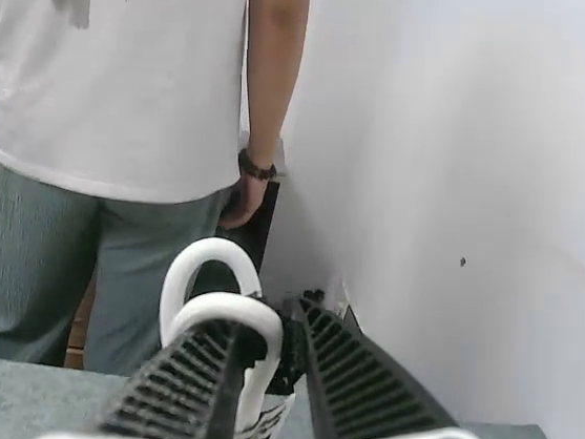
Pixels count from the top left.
Depth of point column 143, row 98 from the viewer, in mm? No need to be exact. Just the number.
623

Depth of point column 72, row 208 from the viewer, in mm? No need to be exact. Just the number.
678

Depth of point column 62, row 230 from the viewer, in mm? No need to be exact. Just the number.
689

Depth of point column 208, row 13 from the viewer, in mm? No need to be exact. Just the number.
608

Depth of point column 20, row 381 from the viewer, in mm? No need to be exact. Just the number.
523

Depth of point column 15, row 409 from the viewer, in mm? No need to be exact. Just the number.
489

